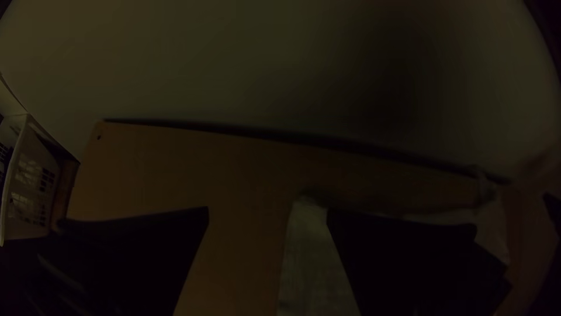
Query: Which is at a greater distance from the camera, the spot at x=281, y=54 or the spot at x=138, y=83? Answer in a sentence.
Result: The spot at x=138, y=83 is further.
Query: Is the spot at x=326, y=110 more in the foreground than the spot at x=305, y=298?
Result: No
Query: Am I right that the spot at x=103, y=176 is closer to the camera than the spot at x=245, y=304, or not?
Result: No
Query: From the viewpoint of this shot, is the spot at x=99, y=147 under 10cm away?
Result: No
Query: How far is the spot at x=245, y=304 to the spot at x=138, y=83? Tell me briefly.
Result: Just about 26.0cm.
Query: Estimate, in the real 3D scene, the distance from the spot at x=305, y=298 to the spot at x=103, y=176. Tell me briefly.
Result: Around 28.5cm.
